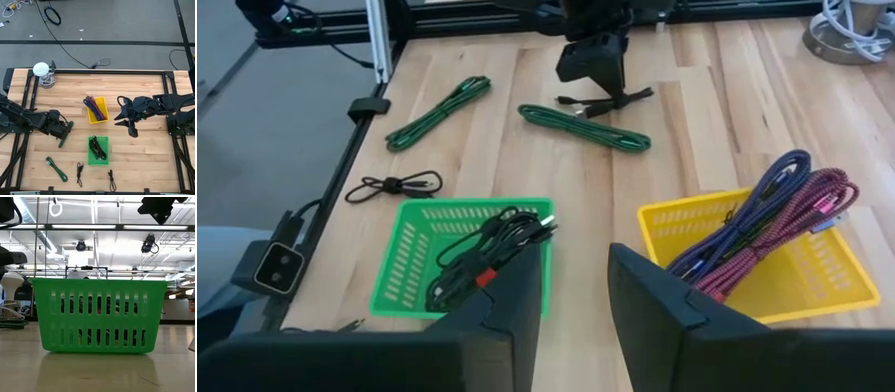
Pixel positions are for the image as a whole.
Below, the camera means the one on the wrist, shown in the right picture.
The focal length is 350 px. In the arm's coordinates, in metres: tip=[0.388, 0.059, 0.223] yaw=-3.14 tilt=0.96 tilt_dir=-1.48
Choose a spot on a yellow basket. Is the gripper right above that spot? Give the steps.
Yellow basket: pixel (840, 267)
Where the gripper would land: (589, 372)
Gap right in the picture ≈ 0.206 m
Gap up in the picture ≈ 0.068 m
Picture right, in the arm's axes = (cos(yaw), sin(yaw)) = (cos(-3.14), sin(-3.14)) = (-1.000, -0.002)
Picture up, in the arm's axes = (-sin(yaw), cos(yaw)) = (0.002, -1.000)
Move = gap right × picture right + gap up × picture up = 0.206 × (-1.000, -0.002) + 0.068 × (0.002, -1.000) = (-0.206, -0.068) m
Goal = tip + move = (0.388, 0.059) + (-0.206, -0.068) = (0.182, -0.009) m
Length of the move = √((-0.206)² + (-0.068)²) = 0.217 m
Lined up (within 0.02 m)? 0.217 ≥ 0.02, so no
